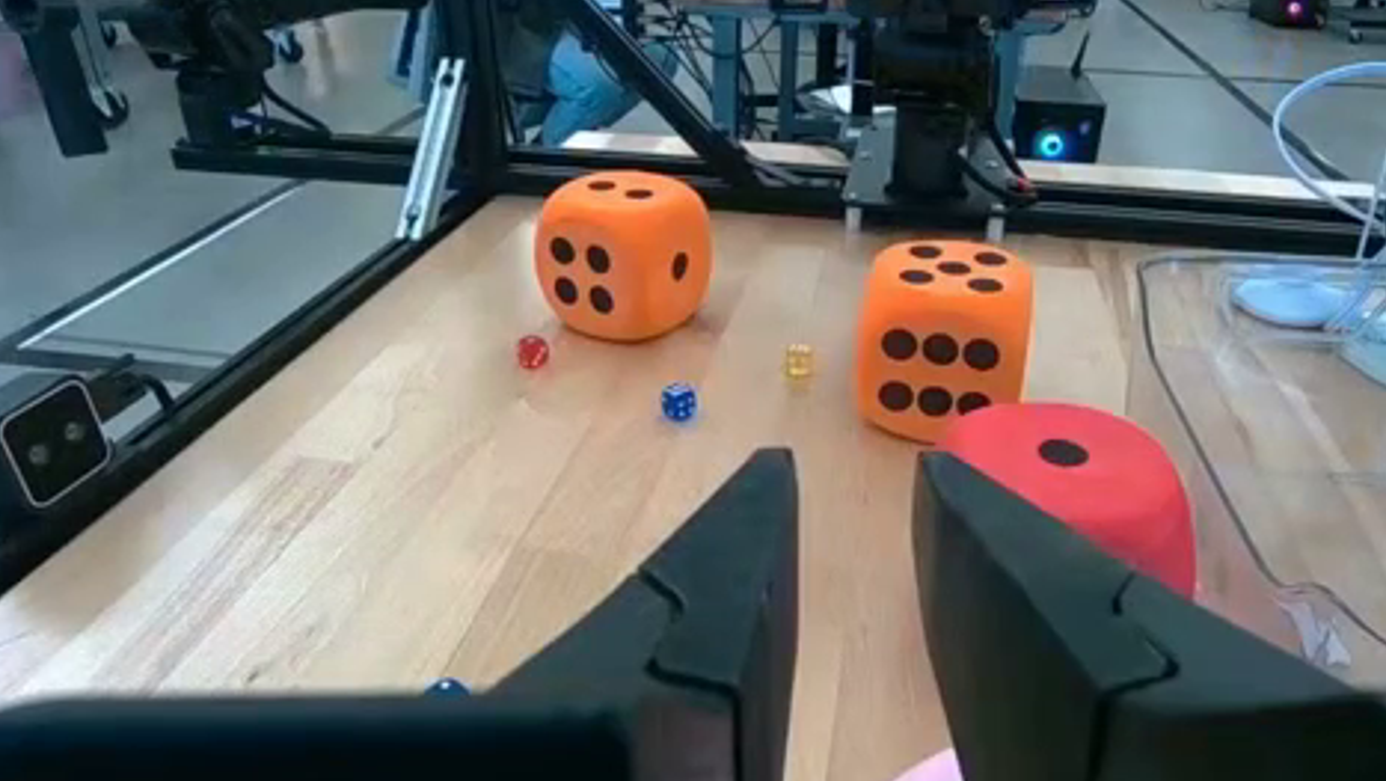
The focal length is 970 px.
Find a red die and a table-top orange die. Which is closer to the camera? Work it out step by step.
Red die: at (1061, 452), depth ≈ 33.1 cm
Table-top orange die: at (624, 253), depth ≈ 53.3 cm
Comparison: 33.1 < 53.3
Closer: red die
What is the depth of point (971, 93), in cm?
69.6
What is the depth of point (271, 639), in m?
0.352
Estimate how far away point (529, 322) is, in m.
0.586
